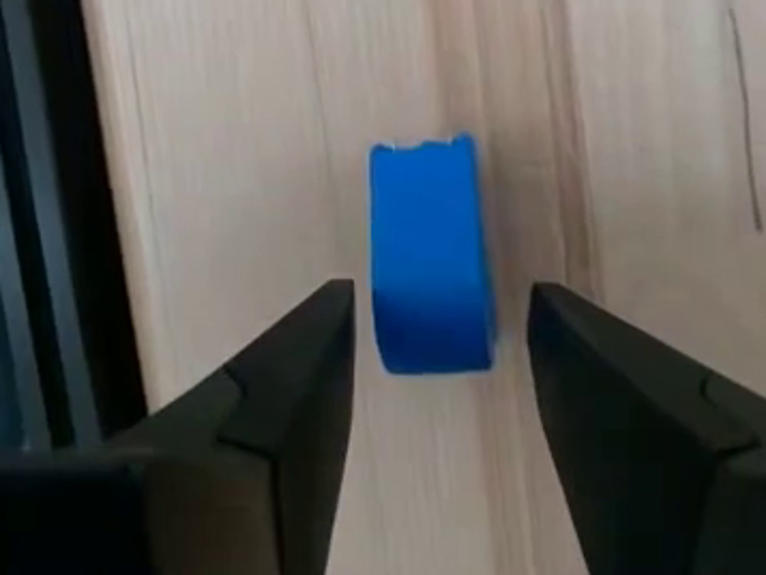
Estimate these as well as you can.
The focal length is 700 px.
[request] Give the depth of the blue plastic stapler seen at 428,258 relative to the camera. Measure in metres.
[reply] approximately 0.104 meters
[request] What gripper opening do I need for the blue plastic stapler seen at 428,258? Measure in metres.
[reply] approximately 0.017 meters
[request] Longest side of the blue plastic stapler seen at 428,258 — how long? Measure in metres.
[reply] approximately 0.035 meters
